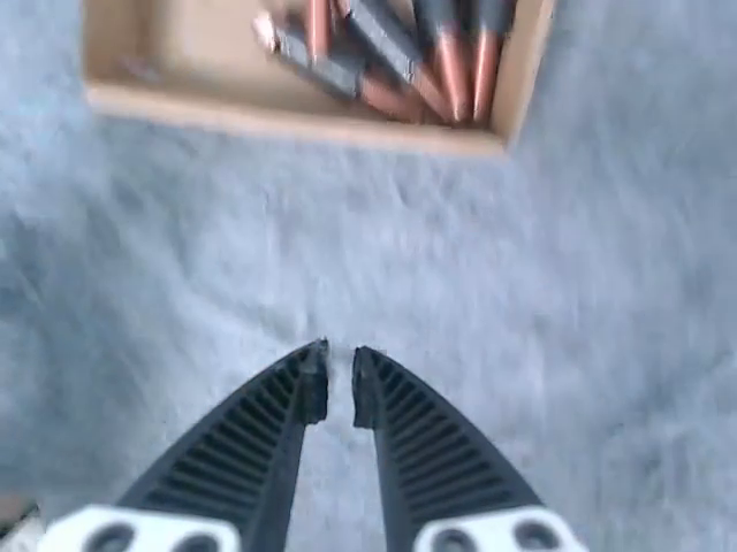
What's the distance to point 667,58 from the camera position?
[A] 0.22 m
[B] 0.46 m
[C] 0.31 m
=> A
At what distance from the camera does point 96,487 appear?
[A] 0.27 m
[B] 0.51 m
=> A
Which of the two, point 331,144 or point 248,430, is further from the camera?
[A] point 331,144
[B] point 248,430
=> A
